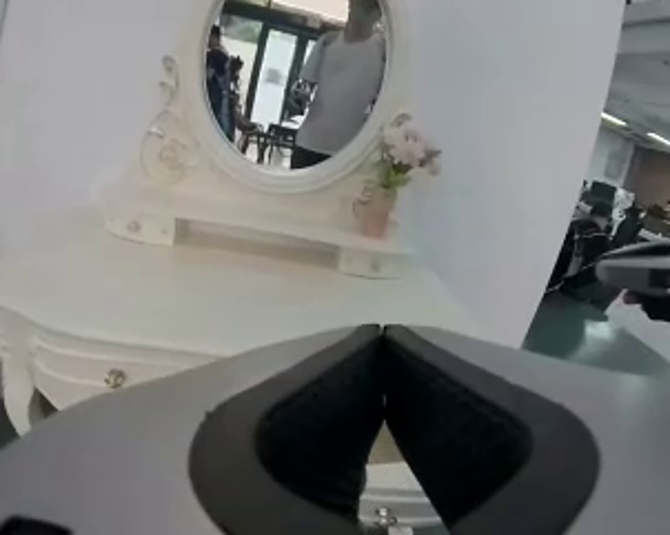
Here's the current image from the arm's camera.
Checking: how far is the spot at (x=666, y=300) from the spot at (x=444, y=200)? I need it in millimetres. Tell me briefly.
Around 706 mm, point to point.
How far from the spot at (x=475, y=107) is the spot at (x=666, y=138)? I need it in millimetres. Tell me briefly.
5697 mm
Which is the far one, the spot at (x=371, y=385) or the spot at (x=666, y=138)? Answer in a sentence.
It's the spot at (x=666, y=138).
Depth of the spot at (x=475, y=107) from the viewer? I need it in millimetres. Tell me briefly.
Roughly 788 mm.
